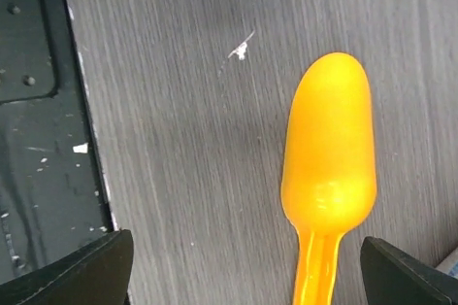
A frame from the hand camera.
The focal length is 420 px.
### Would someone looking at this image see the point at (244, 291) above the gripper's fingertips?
No.

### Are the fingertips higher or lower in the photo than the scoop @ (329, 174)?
The fingertips are lower in the photo.

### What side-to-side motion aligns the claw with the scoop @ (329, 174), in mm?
49 millimetres right, roughly.

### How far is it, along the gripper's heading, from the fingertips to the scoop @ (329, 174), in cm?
That'd be 8.5 centimetres.

